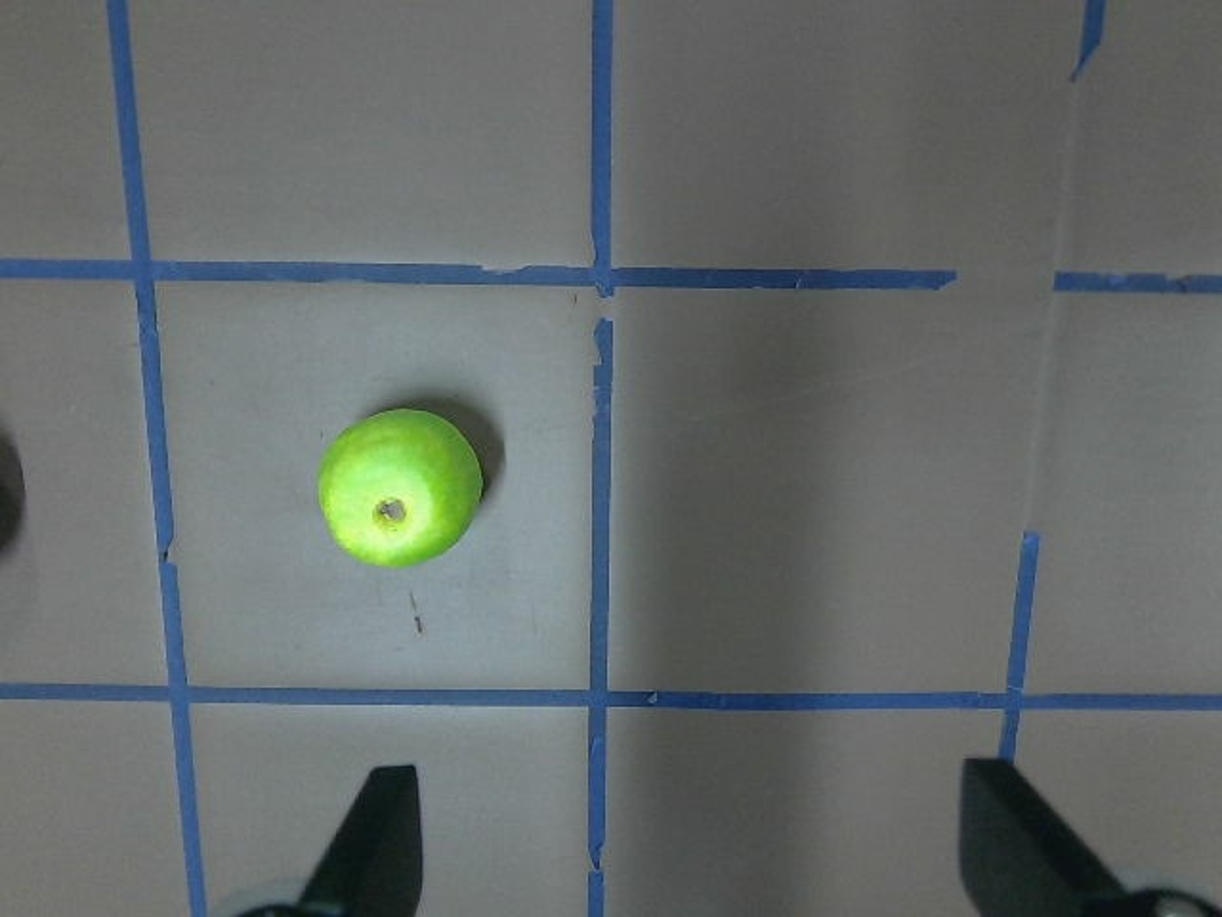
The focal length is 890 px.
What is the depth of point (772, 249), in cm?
45.6
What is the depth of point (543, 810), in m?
0.53
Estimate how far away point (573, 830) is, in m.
0.53
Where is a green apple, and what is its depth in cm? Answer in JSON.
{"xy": [401, 482], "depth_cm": 42.8}
